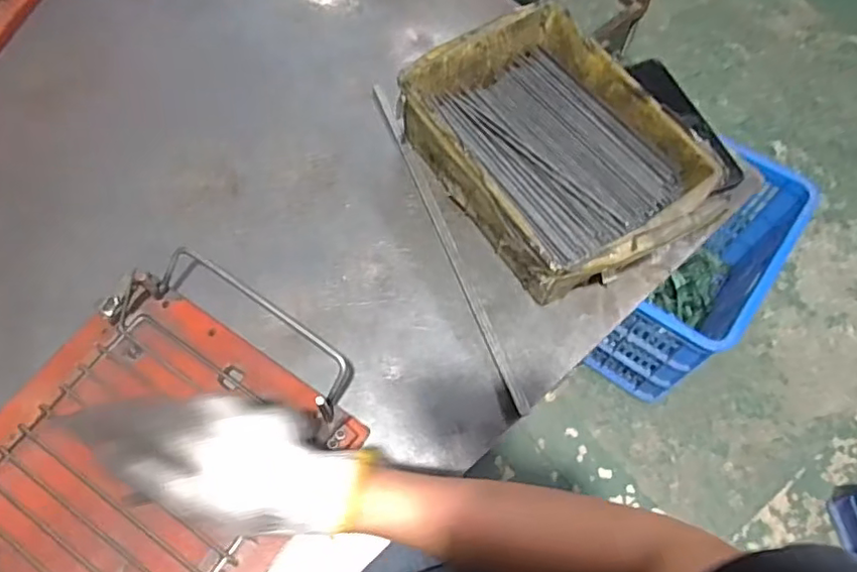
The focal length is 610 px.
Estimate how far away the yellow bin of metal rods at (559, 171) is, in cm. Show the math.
Opposite edges: (467, 32), (647, 257)
Real size ≈ 25.9 cm
Apparent size = √((647 − 467)² + (257 − 32)²) = 288 px
Depth = focal length × real size / apparent size = 610 × 25.9 / 288 = 54.9 cm
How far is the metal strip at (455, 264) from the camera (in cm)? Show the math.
Opposite edges: (375, 84), (524, 414)
Real size ≈ 32.8 cm
Apparent size = √((524 − 375)² + (414 − 84)²) = 362 px
Depth = focal length × real size / apparent size = 610 × 32.8 / 362 = 55.3 cm
